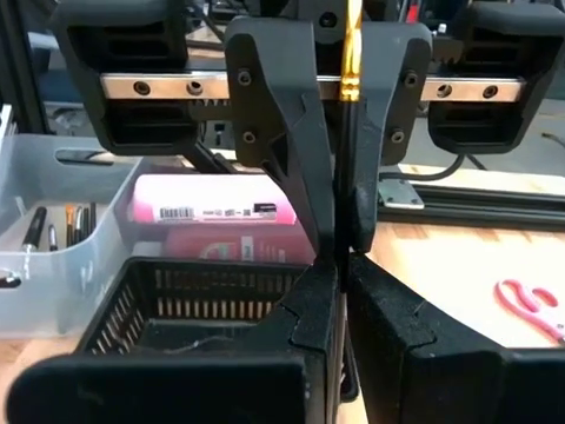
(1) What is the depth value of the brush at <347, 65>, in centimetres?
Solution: 12.0
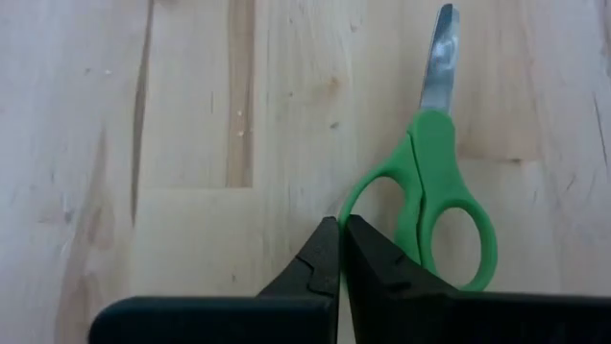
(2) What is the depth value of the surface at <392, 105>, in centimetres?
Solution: 13.7
